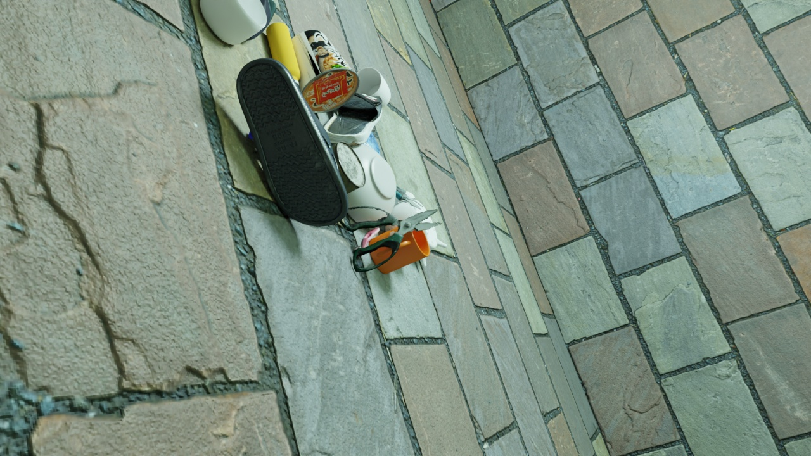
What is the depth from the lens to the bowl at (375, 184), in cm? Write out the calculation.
Edge pixels: (365, 143), (362, 221)
True size across the view ≈ 15.6 cm
Size in the image = √((365 - 362)² + (221 - 143)²) = 78 px
Focal length ≈ 580 px
Depth = focal length · true size / size in the image = 580 · 15.6 / 78 = 116.0 cm
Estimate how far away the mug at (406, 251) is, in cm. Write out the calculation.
Edge pixels: (371, 259), (426, 236)
True size across the view ≈ 11.6 cm
Size in the image = √((426 - 371)² + (259 - 236)²) = 60 px
Depth = focal length · true size / size in the image = 580 · 11.6 / 60 = 112.1 cm
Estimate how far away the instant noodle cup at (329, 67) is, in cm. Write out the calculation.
Edge pixels: (292, 39), (344, 103)
True size across the view ≈ 16.2 cm
Size in the image = √((344 - 292)² + (103 - 39)²) = 82 px
Depth = focal length · true size / size in the image = 580 · 16.2 / 82 = 114.6 cm
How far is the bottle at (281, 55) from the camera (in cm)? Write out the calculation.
Edge pixels: (280, 22), (296, 80)
True size across the view ≈ 11.3 cm
Size in the image = √((296 - 280)² + (80 - 22)²) = 60 px
Depth = focal length · true size / size in the image = 580 · 11.3 / 60 = 109.2 cm
